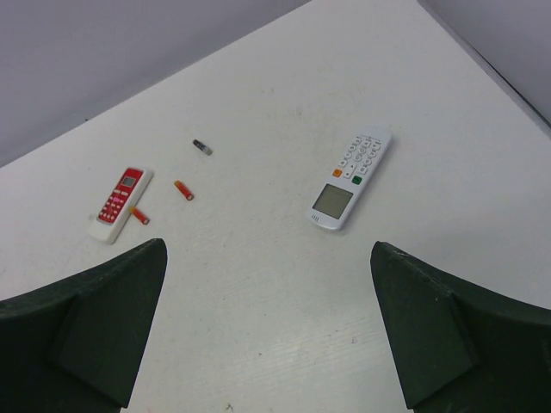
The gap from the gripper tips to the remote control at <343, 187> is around 10 in.
